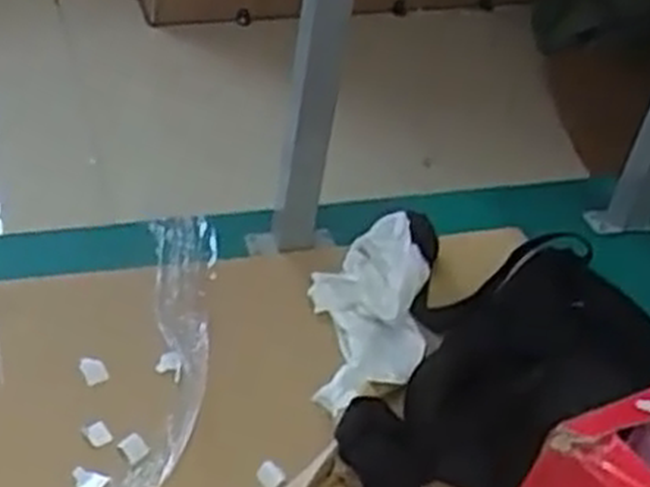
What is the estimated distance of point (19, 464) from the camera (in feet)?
2.218

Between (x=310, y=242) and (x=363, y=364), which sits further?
(x=310, y=242)

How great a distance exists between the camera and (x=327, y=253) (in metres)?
0.868

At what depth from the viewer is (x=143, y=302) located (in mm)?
784

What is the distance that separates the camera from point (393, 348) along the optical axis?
771mm

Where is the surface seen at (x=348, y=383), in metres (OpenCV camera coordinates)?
(0.016, 0.107, 0.748)

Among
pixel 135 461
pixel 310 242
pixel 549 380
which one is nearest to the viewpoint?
pixel 135 461

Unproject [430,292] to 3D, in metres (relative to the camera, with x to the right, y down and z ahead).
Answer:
(0.081, 0.040, 0.791)

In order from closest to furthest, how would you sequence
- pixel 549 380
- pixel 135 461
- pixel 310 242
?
pixel 135 461
pixel 549 380
pixel 310 242

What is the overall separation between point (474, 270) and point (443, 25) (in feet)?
7.118

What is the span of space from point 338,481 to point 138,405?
15.3cm

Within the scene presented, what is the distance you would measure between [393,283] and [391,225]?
4.9cm

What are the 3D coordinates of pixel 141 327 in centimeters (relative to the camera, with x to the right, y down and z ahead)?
(-14.6, 6.8, 75.9)

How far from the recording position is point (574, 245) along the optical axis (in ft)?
2.887

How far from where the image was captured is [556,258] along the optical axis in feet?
2.823

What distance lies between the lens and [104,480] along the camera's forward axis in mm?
649

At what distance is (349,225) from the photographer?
2.958 ft

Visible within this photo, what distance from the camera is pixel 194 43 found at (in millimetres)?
2879

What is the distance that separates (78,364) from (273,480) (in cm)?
17.8

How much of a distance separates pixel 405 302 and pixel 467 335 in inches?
2.09

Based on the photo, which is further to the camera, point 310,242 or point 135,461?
point 310,242

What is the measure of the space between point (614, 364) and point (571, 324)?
0.047m
